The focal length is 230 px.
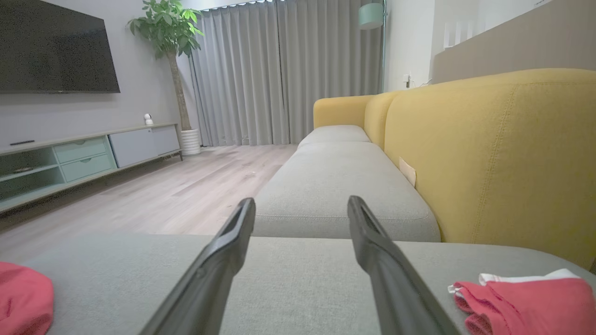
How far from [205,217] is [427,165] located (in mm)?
1219

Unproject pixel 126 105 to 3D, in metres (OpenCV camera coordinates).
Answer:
(-1.988, -0.935, 2.600)

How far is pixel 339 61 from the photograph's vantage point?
3313mm

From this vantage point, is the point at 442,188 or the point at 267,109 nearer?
the point at 442,188

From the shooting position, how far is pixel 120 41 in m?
2.48

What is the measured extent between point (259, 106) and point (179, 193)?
2324 mm

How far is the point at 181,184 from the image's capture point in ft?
6.84

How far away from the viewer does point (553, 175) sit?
1.379 ft

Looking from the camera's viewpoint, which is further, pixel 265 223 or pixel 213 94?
pixel 213 94

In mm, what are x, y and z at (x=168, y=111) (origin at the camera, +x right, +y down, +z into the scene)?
(-1862, -1071, 3255)

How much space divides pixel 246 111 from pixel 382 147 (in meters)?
2.80

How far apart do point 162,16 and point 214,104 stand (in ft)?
4.47

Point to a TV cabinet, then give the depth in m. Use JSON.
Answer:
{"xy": [70, 158], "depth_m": 1.721}

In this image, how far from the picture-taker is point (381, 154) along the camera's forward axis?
120.4cm

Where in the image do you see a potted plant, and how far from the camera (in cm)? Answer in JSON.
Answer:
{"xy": [172, 41], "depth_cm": 289.2}

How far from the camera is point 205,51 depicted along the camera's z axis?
3.57 m

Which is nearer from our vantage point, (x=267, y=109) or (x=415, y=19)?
(x=415, y=19)

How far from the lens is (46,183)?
1.69 m

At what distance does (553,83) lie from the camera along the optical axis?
1.312 ft
